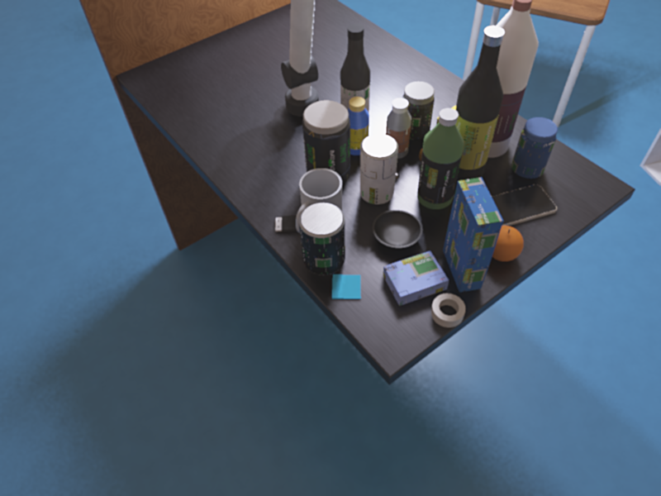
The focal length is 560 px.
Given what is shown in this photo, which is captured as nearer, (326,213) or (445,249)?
(326,213)

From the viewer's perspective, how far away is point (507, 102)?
1024mm

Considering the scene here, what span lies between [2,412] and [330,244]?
3.959 feet

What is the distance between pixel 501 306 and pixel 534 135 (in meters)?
0.81

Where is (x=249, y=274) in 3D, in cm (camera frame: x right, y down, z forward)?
(-26.1, 8.7, 180.8)

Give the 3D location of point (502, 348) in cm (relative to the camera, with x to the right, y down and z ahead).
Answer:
(50.0, 29.1, 162.1)

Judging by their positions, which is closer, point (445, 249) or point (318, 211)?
point (318, 211)

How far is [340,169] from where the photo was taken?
1.05 m

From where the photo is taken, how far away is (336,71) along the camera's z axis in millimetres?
1328

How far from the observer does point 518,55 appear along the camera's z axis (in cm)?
94.9

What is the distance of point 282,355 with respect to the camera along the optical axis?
5.335 ft

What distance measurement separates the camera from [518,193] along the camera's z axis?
41.68 inches

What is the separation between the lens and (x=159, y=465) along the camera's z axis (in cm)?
144.3

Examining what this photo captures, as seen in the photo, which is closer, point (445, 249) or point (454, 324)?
point (454, 324)

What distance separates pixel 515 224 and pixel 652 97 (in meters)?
1.72

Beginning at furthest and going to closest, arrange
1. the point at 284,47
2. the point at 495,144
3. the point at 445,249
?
the point at 284,47
the point at 495,144
the point at 445,249

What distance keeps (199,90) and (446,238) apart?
701 mm

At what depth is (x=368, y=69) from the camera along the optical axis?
1.08 metres

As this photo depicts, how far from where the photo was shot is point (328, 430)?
1.49 metres

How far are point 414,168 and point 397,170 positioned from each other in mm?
36

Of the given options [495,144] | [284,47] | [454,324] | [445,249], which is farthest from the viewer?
[284,47]

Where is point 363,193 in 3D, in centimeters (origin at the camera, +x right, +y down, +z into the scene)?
(6.2, -10.4, 105.3)

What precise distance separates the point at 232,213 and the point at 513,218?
3.703 feet
